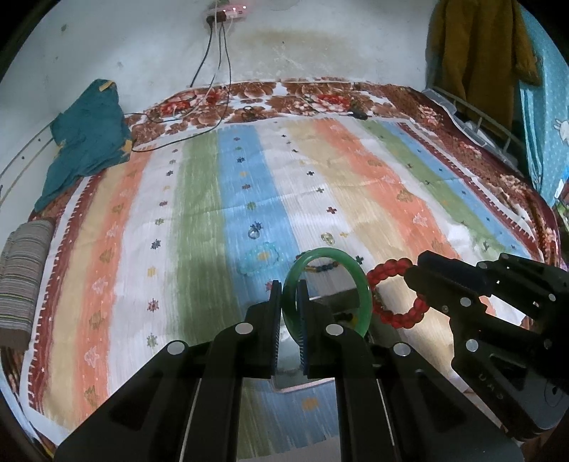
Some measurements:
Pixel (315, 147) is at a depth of 22.6 inches.
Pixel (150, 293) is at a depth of 11.2 inches.
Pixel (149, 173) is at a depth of 19.4 inches.
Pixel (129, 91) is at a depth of 25.3 inches.
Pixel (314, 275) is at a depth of 12.9 inches.
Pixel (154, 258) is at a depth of 12.9 inches.
